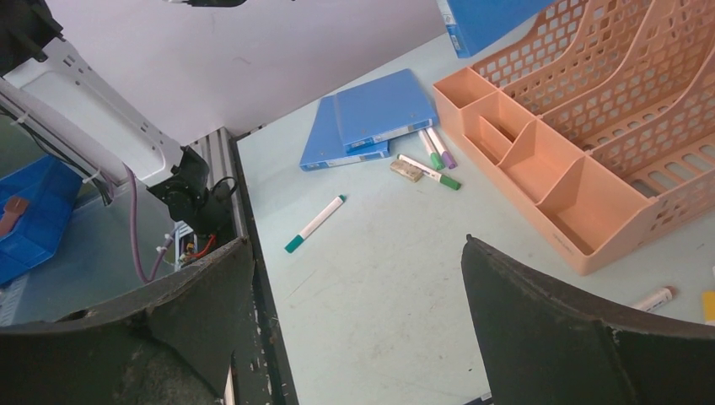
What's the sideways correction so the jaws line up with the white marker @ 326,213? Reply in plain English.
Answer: The lateral move that lines the hand up with the white marker @ 326,213 is 5.1 centimetres to the left.
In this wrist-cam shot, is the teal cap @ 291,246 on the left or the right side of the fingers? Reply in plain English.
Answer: To bring the tool in line with the teal cap @ 291,246, nudge it left.
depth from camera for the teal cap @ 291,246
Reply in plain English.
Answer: In this image, the depth of the teal cap @ 291,246 is roughly 55.4 centimetres.
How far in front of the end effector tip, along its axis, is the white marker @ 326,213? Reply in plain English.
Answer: Depth-wise, along the approach, the white marker @ 326,213 lies in front of the fingers by 26.6 centimetres.
